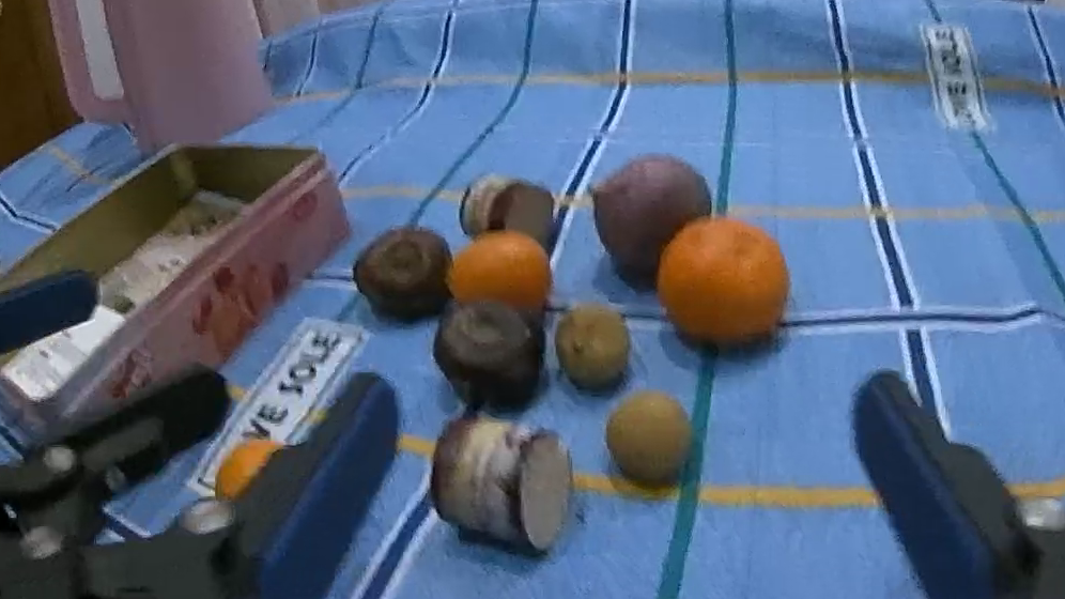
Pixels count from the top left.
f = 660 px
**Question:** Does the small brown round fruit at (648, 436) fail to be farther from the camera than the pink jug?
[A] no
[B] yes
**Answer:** [B]

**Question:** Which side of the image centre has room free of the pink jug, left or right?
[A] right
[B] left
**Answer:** [A]

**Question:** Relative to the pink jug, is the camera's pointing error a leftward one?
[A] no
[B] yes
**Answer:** [A]

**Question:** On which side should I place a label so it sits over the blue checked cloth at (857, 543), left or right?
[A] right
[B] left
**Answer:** [A]

